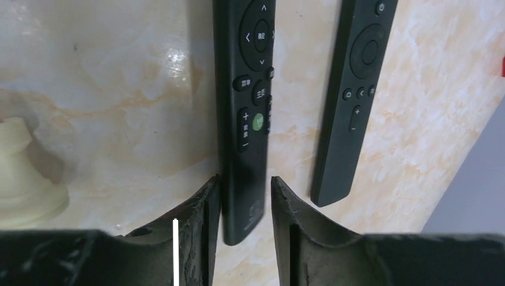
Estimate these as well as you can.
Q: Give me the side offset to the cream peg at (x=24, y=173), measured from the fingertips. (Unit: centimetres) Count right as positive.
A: -7.9
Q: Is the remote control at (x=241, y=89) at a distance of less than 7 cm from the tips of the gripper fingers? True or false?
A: true
